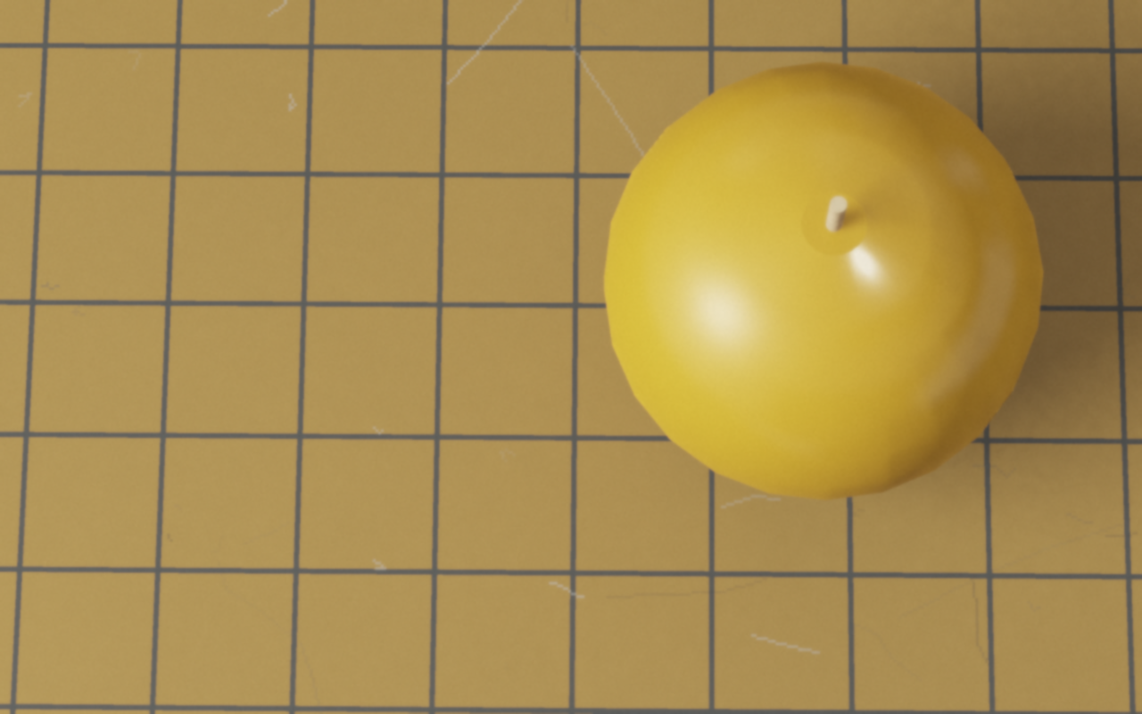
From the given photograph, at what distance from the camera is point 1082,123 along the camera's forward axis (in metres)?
0.609

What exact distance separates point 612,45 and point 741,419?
9.4cm

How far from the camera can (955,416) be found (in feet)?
1.802

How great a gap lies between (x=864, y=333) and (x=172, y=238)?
0.133m

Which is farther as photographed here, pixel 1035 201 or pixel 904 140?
pixel 1035 201

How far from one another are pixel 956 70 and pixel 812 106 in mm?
71

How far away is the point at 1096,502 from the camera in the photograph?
592 millimetres

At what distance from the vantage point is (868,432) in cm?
54.4

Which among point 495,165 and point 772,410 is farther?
point 495,165

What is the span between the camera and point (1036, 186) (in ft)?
1.988

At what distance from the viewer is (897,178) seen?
0.541 m

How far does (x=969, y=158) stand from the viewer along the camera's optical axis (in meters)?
0.549

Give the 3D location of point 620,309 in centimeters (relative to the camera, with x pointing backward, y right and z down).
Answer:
(-55.7, 0.8, -0.7)

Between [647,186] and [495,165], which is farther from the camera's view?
[495,165]

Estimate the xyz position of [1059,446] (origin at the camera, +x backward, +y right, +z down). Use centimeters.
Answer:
(-59.5, 8.2, 1.5)

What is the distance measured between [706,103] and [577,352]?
5.8 cm

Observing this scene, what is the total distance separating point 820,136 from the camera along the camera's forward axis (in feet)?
1.783

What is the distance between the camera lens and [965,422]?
1.815 ft

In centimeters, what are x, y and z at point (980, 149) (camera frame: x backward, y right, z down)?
(-55.3, 6.4, -3.2)

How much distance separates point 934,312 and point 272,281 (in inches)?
4.88
